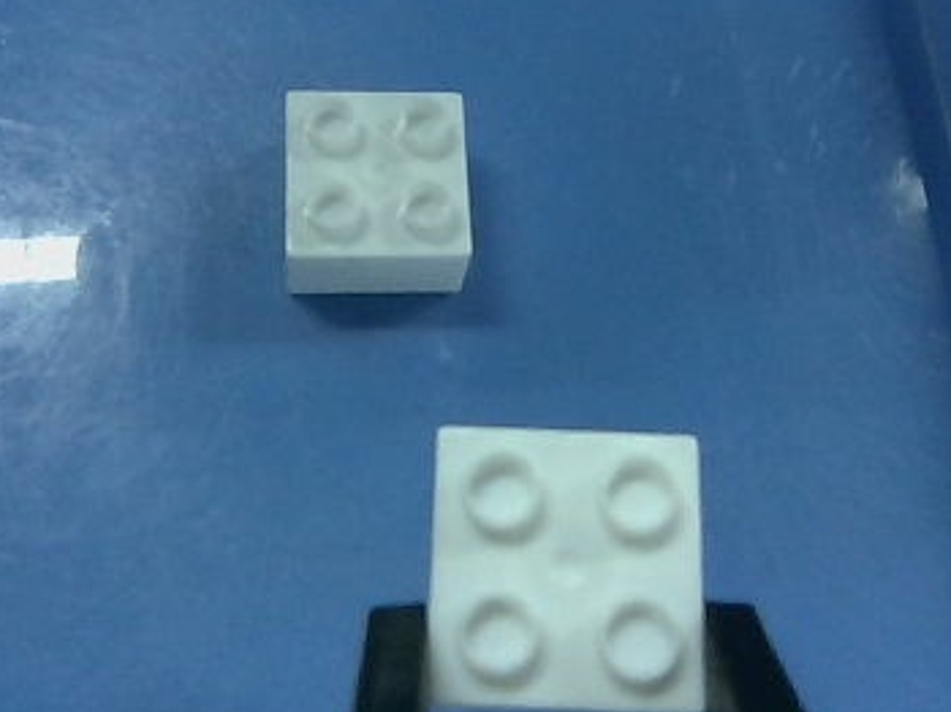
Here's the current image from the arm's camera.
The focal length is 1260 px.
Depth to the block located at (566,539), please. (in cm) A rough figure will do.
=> 15 centimeters
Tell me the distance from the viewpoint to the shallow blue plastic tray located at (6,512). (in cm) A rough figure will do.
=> 21 centimeters
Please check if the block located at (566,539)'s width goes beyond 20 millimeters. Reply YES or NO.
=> YES
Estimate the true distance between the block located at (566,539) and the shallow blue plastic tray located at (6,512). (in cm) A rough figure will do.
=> 11 centimeters
